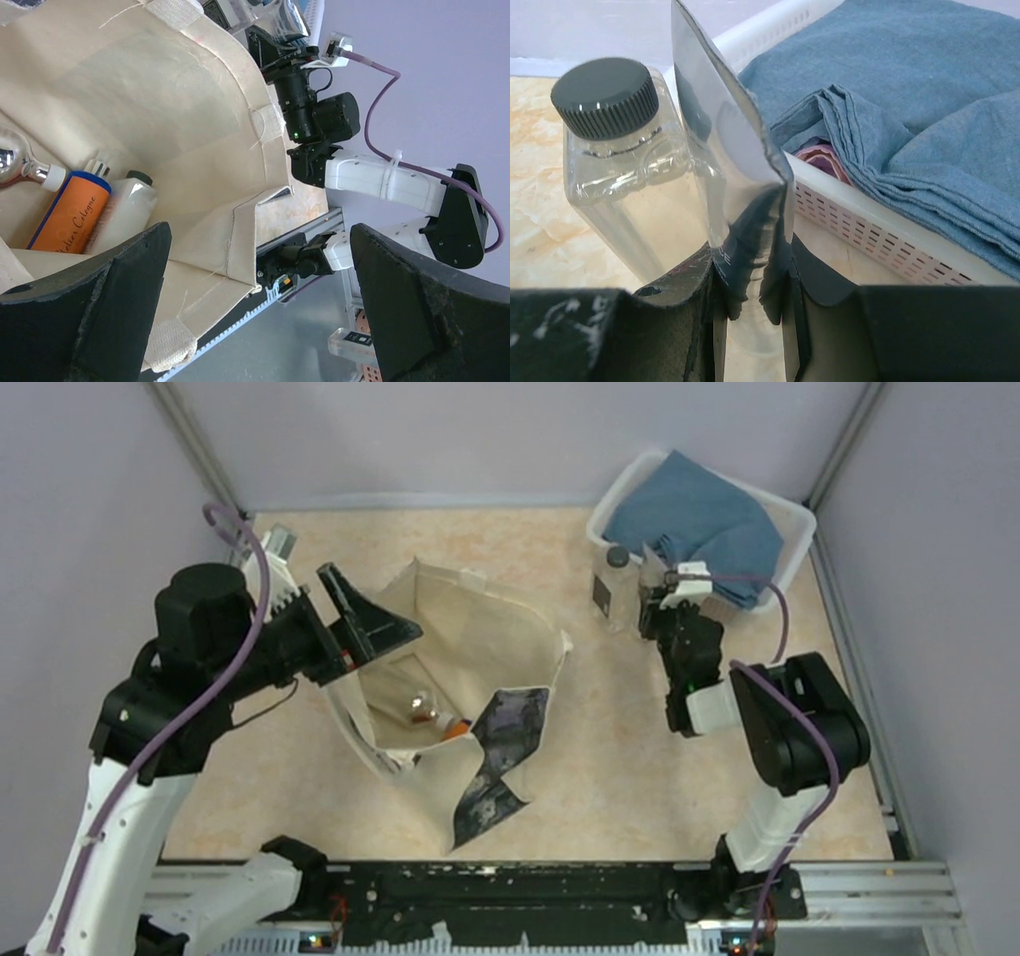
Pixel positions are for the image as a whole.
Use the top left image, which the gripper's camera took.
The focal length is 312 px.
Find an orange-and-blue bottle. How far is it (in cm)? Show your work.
Position in the image: (71, 219)
Opposite edges: (55, 199), (95, 222)
Span in the image = sqrt((95 - 55)**2 + (222 - 199)**2) = 46 px
Real span ~ 5.2 cm
Distance = focal length * real span / span in the image = 312 * 5.2 / 46 = 35.3 cm
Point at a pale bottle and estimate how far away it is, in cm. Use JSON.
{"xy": [127, 204], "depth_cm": 39.9}
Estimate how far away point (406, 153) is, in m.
0.79
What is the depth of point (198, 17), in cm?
26.3
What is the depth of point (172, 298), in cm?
26.5
